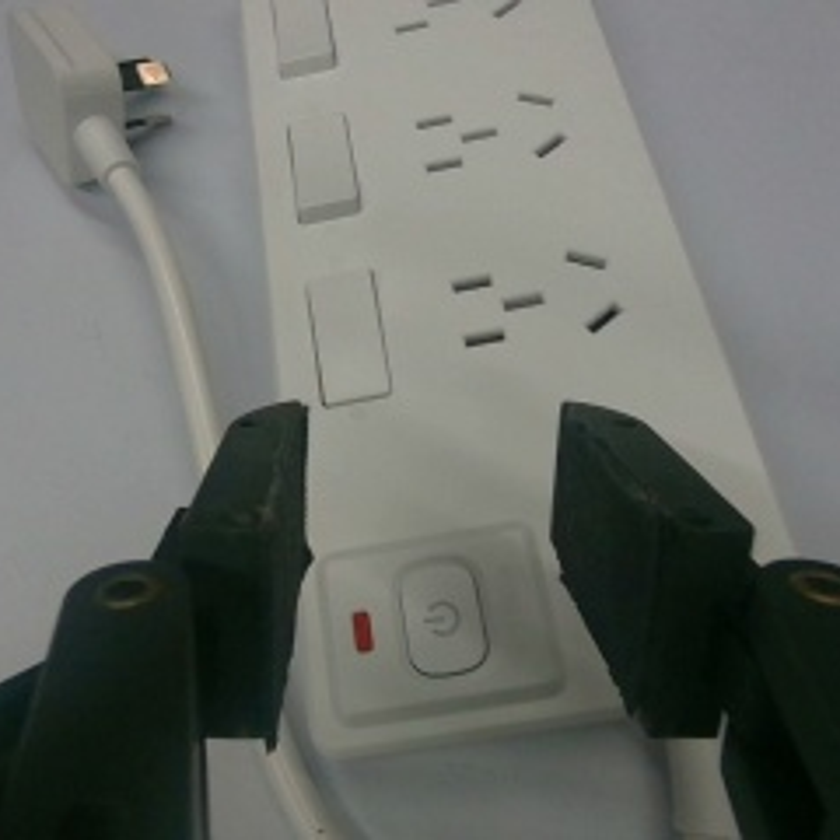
need width of the power button at (x=449, y=621)
(in cm) Return JSON.
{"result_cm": 1.3}
Determine the distance from the small red light at (x=362, y=628) to the power button at (x=449, y=621). (in cm) Return JSON.
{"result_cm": 1.5}
How long is the power button at (x=449, y=621) please in cm? Return JSON.
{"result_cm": 1.9}
Camera-wise, the power button at (x=449, y=621) or the power strip at (x=502, y=334), which is closer? Return JSON.
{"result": "power button"}
